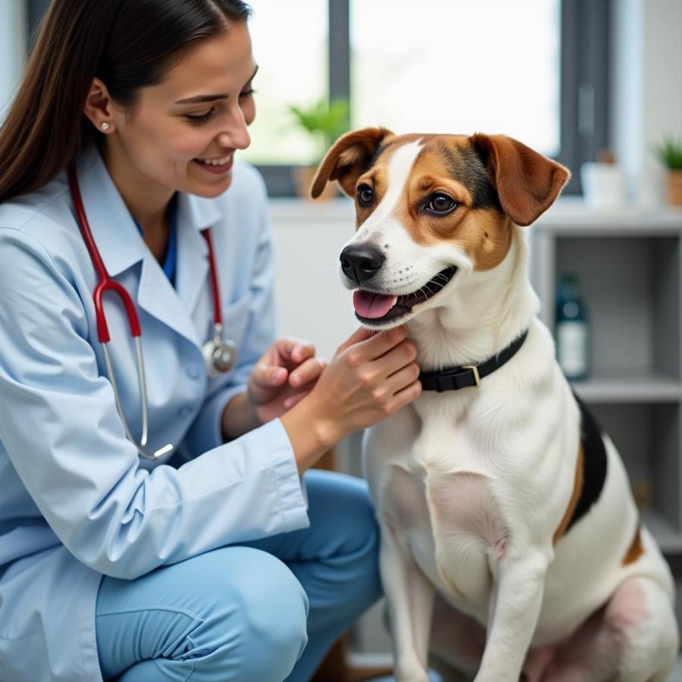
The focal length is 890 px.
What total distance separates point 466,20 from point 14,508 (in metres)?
2.08

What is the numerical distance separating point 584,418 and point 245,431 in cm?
58

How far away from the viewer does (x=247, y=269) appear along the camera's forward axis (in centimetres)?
168

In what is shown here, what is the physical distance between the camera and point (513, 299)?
4.32 feet

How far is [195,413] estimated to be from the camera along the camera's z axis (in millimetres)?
1533

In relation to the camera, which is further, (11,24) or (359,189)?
(11,24)

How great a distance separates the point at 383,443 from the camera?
1.37 meters

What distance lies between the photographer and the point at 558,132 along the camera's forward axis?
2.85 m

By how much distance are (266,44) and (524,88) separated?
83 centimetres

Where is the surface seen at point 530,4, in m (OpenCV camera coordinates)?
(0.59, -1.05, 2.77)

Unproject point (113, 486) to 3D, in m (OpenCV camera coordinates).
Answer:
(-0.32, 0.20, 1.25)

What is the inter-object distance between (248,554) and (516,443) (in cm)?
42

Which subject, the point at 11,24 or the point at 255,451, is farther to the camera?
the point at 11,24

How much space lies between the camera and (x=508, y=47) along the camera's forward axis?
2797 millimetres

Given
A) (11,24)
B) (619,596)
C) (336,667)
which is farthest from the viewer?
(11,24)

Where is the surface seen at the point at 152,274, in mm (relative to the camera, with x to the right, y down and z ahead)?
(-298, -105, 1407)

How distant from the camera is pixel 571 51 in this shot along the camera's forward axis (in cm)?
279

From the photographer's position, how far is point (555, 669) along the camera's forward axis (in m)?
1.56

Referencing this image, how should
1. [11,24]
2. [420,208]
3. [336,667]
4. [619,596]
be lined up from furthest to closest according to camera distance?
[11,24] → [336,667] → [619,596] → [420,208]

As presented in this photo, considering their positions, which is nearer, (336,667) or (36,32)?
(36,32)

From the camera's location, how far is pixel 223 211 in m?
1.63

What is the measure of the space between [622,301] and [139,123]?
173 cm

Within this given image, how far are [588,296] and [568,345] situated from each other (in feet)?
1.20
